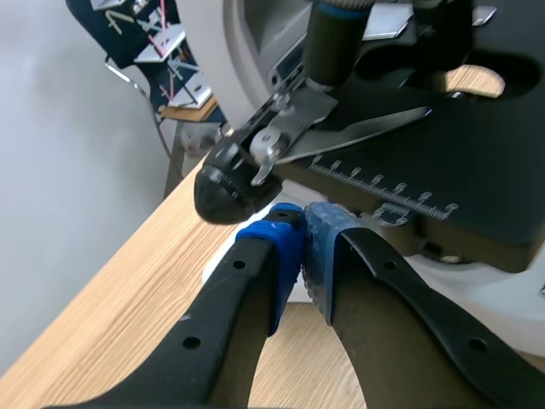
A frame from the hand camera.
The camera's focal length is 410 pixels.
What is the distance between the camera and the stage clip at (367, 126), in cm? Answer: About 17.1 centimeters.
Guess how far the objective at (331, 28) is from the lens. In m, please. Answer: 0.148 meters, roughly.
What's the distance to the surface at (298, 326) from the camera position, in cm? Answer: 33.3 centimeters, roughly.
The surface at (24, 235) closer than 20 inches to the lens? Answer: no
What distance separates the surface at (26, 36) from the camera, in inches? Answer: It's about 42.6 inches away.
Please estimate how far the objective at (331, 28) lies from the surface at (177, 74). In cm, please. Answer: Straight line: 113.6 centimeters.
